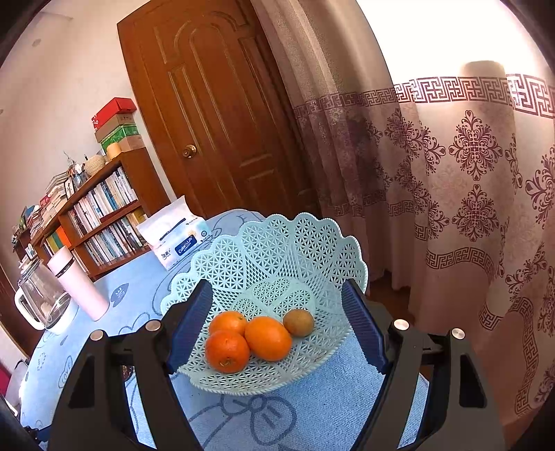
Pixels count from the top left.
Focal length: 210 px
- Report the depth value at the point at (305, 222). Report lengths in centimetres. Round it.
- 25 cm
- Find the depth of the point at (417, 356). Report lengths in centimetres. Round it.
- 5 cm
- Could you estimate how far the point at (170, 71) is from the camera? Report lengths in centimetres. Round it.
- 83 cm
